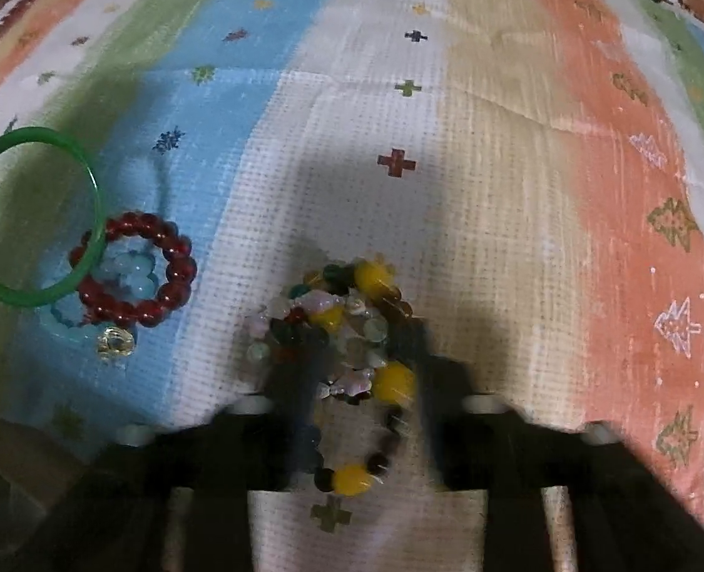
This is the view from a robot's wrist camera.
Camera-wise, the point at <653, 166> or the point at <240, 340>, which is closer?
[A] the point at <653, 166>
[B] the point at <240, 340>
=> [B] the point at <240, 340>
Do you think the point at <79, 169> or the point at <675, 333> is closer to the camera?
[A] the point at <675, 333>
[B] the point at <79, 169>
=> [A] the point at <675, 333>
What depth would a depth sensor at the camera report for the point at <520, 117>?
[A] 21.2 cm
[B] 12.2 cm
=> [A] 21.2 cm
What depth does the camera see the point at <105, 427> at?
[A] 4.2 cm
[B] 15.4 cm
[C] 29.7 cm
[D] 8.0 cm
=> [B] 15.4 cm
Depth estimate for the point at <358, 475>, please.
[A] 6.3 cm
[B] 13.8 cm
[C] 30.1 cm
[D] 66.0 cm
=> [B] 13.8 cm
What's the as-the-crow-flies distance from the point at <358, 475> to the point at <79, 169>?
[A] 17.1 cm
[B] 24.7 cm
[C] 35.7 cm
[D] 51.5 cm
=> [B] 24.7 cm
